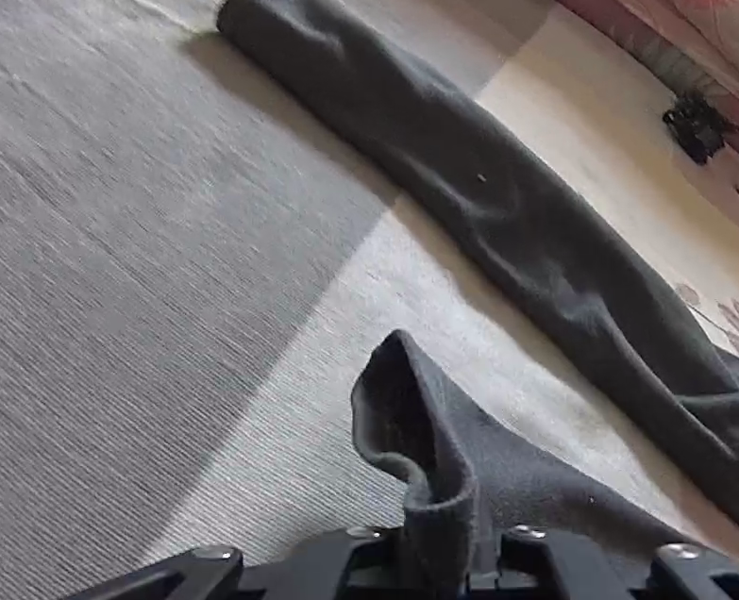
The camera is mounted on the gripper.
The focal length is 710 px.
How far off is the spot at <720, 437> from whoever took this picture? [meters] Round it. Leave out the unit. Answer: 0.29
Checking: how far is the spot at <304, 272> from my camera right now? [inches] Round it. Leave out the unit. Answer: 10
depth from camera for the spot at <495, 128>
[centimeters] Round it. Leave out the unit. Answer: 32
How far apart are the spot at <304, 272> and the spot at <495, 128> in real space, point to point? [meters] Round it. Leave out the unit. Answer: 0.13
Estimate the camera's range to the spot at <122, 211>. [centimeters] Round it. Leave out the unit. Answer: 22
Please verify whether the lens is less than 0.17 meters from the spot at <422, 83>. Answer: No
